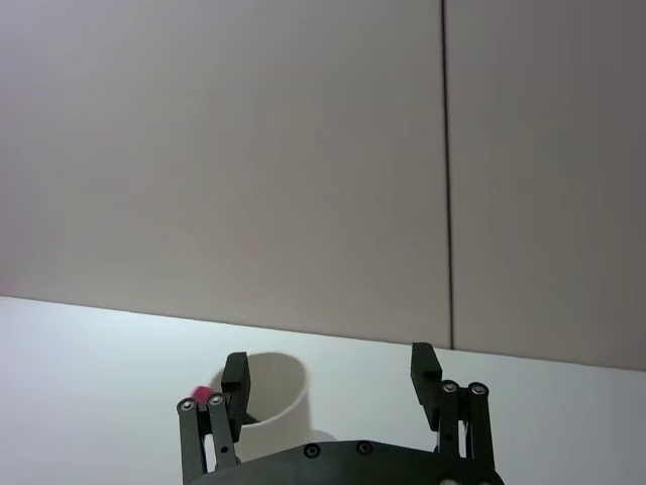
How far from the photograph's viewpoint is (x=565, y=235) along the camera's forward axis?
0.399 m

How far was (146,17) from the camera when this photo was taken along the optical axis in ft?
1.568

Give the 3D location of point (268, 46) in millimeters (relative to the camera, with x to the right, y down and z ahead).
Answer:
(-58, -217, 438)

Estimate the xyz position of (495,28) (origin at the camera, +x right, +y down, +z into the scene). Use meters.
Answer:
(0.156, -0.192, 0.353)

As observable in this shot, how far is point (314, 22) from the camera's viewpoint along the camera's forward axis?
1.346ft

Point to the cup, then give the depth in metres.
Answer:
(274, 388), 0.368 metres

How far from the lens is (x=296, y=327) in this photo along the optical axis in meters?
0.593

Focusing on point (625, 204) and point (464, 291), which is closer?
point (625, 204)

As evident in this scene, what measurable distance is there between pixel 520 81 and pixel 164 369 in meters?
0.551

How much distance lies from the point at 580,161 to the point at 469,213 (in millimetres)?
111

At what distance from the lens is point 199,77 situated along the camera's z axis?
0.486 metres

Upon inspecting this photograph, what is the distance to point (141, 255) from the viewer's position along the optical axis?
2.153 feet

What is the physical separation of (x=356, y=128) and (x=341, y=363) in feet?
0.964

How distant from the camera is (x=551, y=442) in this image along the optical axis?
372mm

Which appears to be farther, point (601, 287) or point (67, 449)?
point (67, 449)

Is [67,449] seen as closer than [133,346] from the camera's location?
Yes

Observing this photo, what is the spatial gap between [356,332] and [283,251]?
0.501 ft

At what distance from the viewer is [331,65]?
422 millimetres
